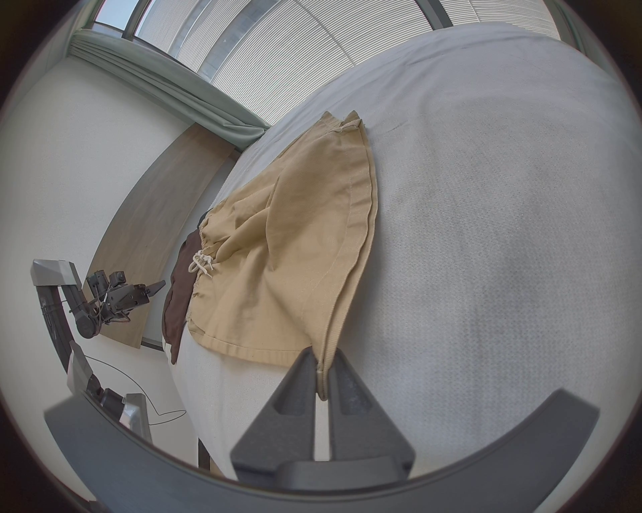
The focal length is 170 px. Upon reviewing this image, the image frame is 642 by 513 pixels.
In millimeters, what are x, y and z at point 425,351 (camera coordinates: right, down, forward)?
(55, 49, 75)

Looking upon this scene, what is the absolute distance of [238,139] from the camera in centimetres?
101.9

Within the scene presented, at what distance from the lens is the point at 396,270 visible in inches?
4.10

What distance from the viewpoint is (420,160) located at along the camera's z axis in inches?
4.80

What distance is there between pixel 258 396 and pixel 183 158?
4.508 ft

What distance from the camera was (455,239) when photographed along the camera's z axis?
86 mm

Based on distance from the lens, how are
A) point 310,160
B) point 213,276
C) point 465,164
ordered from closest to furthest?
point 465,164 < point 310,160 < point 213,276

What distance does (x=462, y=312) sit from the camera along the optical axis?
0.070 m

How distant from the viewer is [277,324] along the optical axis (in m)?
0.144

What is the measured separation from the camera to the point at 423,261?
9.5 cm

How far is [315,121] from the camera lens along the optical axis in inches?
14.46

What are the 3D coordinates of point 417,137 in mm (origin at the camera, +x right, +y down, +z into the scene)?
(94, -117, 134)

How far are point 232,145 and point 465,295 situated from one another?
5.278ft

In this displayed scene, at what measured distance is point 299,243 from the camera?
0.159 m

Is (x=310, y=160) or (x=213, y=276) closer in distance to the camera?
(x=310, y=160)

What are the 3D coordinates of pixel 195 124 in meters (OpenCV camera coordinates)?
(-0.935, -0.999, 0.913)

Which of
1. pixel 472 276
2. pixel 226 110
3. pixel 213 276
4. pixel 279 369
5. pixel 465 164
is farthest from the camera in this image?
pixel 226 110

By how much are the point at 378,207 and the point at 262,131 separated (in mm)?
1305

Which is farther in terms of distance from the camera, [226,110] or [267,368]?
[226,110]

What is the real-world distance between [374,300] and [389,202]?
76 millimetres

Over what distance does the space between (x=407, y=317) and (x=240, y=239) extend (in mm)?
238

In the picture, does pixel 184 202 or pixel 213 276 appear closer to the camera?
pixel 213 276

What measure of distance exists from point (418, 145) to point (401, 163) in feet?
0.086
